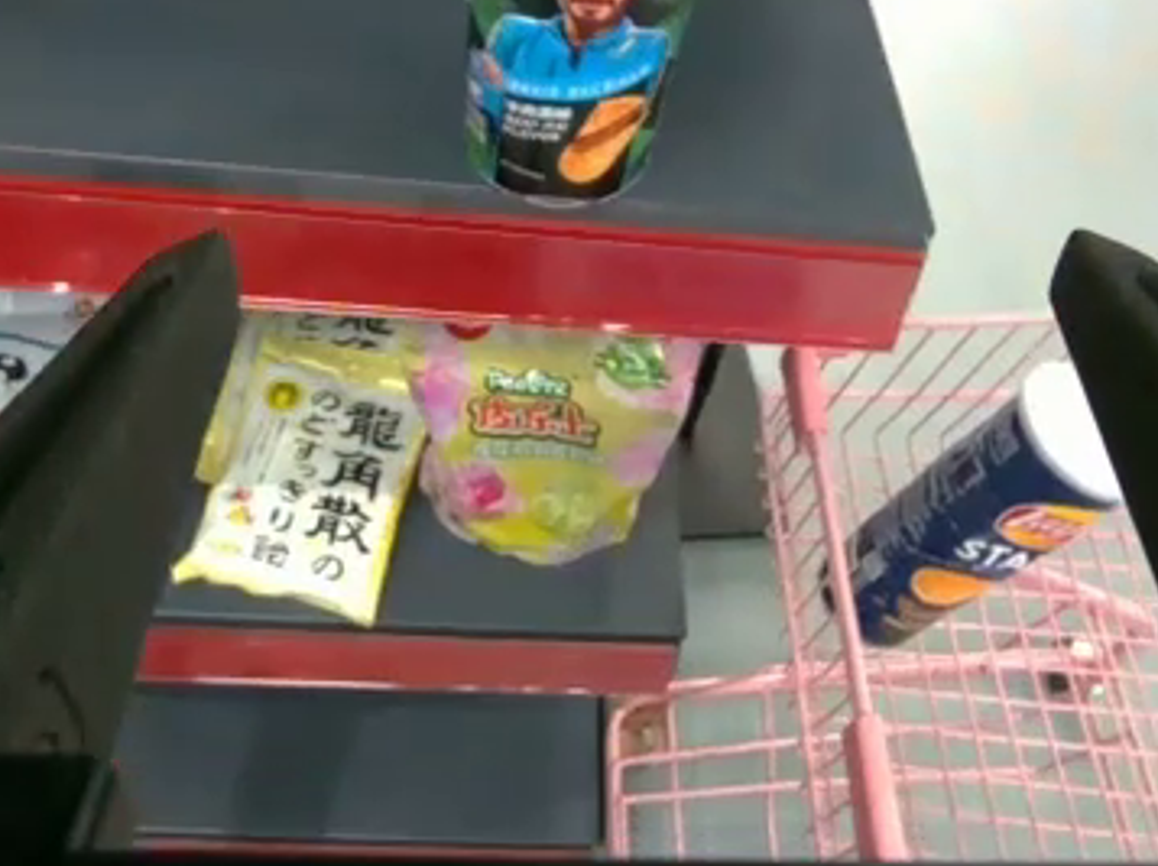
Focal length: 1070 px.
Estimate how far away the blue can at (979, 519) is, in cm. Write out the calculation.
True span ≈ 6.5 cm
Endpoints: (938, 463), (1017, 570)
Span in the image = √((1017 − 938)² + (570 − 463)²) = 133 px
Distance from the camera = focal length × true span / span in the image = 1070 × 6.5 / 133 = 52.3 cm
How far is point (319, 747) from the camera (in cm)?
100.2
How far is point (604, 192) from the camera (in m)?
0.349
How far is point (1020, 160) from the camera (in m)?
1.817
